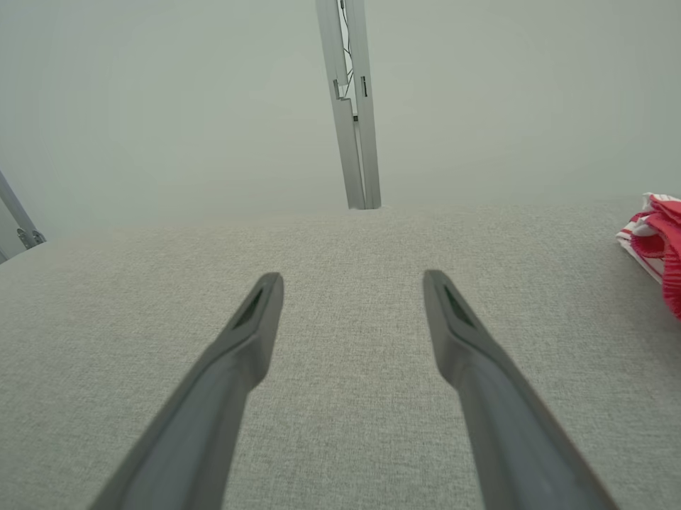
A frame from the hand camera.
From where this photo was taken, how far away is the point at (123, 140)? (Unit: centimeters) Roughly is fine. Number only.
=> 81
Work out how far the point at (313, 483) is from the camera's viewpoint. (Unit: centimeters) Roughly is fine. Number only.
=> 18
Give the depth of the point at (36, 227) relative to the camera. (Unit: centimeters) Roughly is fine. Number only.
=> 102
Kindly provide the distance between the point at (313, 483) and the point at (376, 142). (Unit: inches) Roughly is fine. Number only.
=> 25
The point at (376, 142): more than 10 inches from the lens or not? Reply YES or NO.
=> YES
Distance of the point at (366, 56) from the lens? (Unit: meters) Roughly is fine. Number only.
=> 0.62
